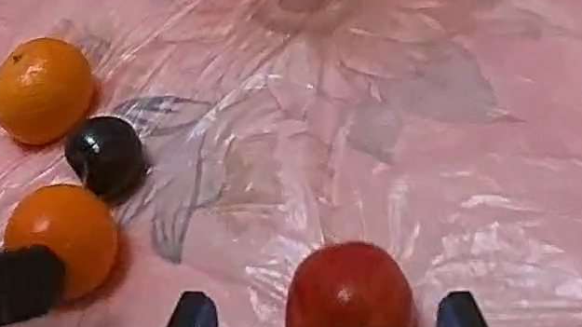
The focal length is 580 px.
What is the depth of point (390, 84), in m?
0.200
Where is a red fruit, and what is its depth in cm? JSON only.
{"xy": [349, 308], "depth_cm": 12.8}
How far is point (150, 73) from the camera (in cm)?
22.9
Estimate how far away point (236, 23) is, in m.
0.241
